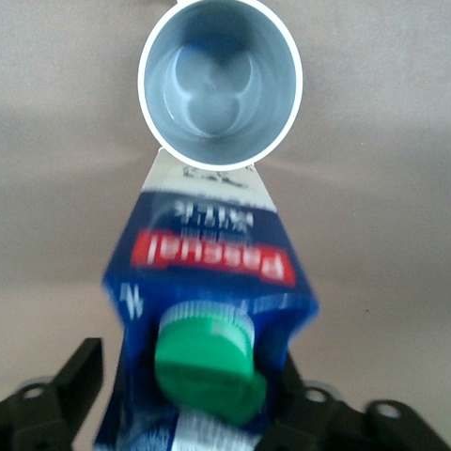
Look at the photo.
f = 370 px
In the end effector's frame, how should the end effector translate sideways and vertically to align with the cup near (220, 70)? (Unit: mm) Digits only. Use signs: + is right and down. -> 19, -168
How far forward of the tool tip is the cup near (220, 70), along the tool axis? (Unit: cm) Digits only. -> 11.3
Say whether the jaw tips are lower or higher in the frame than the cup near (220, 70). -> lower
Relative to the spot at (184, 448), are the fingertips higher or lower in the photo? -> higher
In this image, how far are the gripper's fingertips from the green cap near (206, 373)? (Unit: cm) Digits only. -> 6.5
